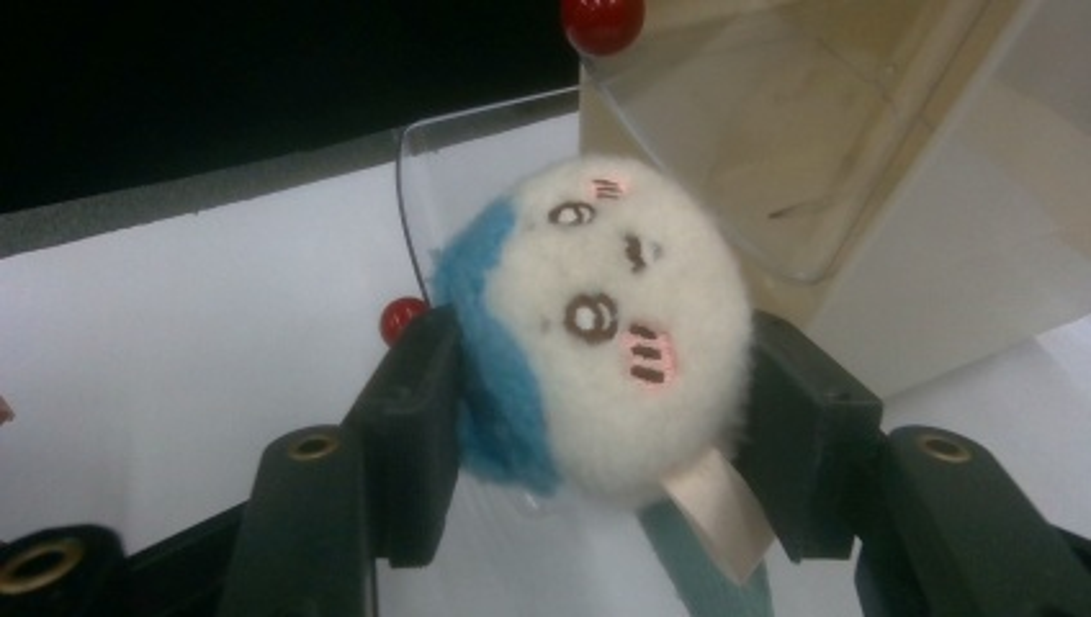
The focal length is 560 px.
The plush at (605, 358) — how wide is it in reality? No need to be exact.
About 4cm.

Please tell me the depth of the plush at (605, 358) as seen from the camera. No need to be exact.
About 7cm.

